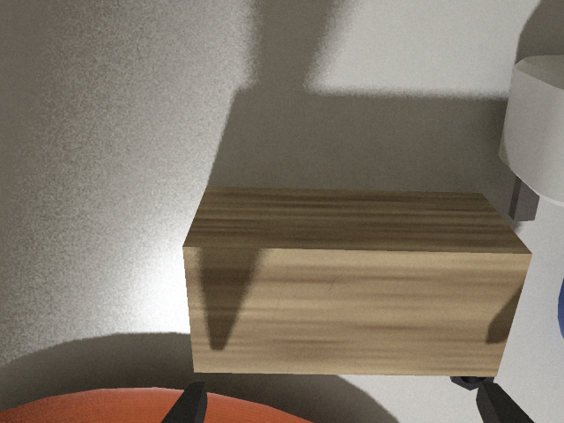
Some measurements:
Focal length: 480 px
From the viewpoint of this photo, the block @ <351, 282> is 4.9 in away.
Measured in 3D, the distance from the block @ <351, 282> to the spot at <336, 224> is 0.7 in.
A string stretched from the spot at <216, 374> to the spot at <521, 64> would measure 6.0 in.
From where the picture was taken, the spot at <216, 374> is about 7.6 in away.
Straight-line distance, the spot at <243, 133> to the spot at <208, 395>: 3.8 in.
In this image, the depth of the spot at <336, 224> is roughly 5.2 in.
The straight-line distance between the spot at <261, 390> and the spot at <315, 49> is 5.3 in.
